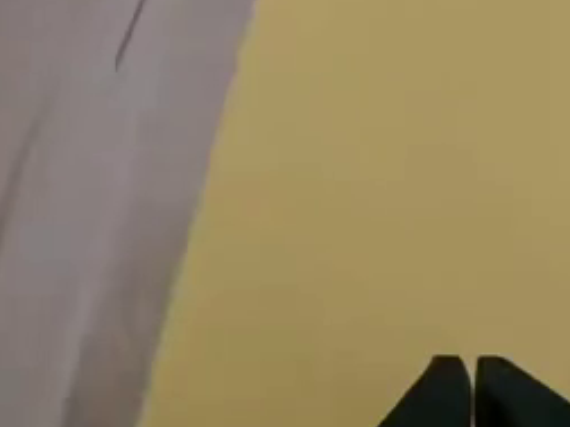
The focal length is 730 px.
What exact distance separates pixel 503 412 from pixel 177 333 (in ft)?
0.258

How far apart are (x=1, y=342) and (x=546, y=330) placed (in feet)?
0.360

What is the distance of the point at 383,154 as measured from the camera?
169 millimetres

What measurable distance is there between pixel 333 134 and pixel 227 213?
32mm

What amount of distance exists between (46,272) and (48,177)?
0.020 m

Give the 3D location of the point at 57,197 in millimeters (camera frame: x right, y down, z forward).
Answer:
(-44, -3, 154)

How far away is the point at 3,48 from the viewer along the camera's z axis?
0.547 ft

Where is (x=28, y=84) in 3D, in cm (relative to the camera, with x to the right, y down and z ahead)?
(-5.2, -2.6, 16.4)

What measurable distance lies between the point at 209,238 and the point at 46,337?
0.035m

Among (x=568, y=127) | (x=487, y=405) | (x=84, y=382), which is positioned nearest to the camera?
(x=487, y=405)

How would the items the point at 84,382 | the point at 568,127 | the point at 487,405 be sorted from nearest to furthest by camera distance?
the point at 487,405
the point at 84,382
the point at 568,127

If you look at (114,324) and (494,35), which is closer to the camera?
(114,324)

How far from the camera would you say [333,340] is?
148 millimetres

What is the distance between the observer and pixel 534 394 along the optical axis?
8.5 cm

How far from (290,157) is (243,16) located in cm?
3.9

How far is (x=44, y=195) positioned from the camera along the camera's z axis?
15.4 cm

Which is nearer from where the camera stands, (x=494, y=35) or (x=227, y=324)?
(x=227, y=324)

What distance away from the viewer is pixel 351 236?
159 millimetres

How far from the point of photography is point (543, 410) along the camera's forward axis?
79 mm

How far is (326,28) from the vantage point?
18.2 centimetres

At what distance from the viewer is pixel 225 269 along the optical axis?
151 mm

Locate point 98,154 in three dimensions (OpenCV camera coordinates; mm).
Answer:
(-37, -12, 160)

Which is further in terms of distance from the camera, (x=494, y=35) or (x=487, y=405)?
(x=494, y=35)
